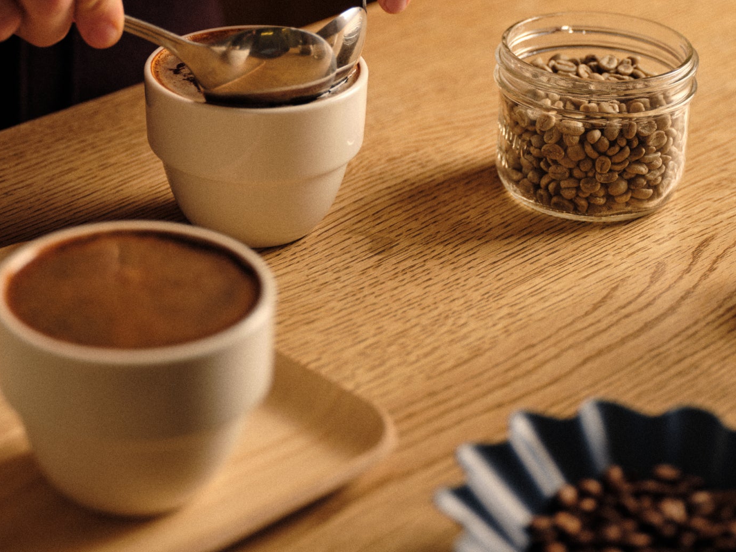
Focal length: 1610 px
Taking depth into account, the coffee crust located at x=132, y=291 and the second metal spoon located at x=348, y=31 are 20 cm apart.
From where the picture was taken, point x=168, y=366 is about 48 cm away.
The second metal spoon located at x=348, y=31 sits 67 cm from the camera.
The camera's distance to the glass jar located at x=594, y=114 is greater than its distance to the cup rim located at x=134, y=353 by 20 cm.
Seen from the camera, the white ceramic cup located at x=133, y=392 lies at a depth of 48 cm.
